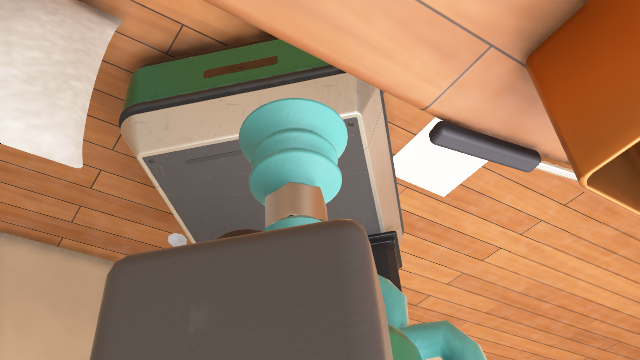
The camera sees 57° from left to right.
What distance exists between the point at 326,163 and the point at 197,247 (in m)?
0.056

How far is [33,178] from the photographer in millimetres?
1426

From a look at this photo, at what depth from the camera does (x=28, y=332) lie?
4.811 feet

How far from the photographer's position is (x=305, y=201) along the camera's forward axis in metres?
0.116

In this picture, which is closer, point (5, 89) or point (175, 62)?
point (5, 89)

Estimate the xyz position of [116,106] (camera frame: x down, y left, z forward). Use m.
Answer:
(-0.159, 0.440, 1.271)

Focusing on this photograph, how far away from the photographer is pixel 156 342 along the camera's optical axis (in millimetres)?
61

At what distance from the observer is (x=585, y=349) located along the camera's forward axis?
7.893ft

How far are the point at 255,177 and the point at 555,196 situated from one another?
162.9 centimetres

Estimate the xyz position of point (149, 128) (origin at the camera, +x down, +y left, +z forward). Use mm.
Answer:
(-91, 301, 1036)

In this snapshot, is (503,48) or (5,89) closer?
(503,48)

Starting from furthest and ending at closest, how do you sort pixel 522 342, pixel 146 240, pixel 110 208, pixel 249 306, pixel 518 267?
pixel 522 342 > pixel 518 267 > pixel 146 240 > pixel 110 208 > pixel 249 306

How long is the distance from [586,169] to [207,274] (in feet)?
0.786

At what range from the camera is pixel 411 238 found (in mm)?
1722

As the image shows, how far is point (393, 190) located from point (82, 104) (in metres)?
0.632

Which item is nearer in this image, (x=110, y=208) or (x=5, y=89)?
(x=5, y=89)

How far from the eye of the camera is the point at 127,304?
65mm

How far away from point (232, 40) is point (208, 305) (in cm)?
114.7

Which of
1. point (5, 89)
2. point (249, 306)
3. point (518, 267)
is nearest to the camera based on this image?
point (249, 306)

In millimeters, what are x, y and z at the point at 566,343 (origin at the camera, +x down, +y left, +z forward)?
(654, -986, 2349)

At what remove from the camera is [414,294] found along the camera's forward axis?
1973 millimetres

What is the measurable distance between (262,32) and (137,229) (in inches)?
28.81

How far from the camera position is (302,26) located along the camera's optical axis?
0.989ft
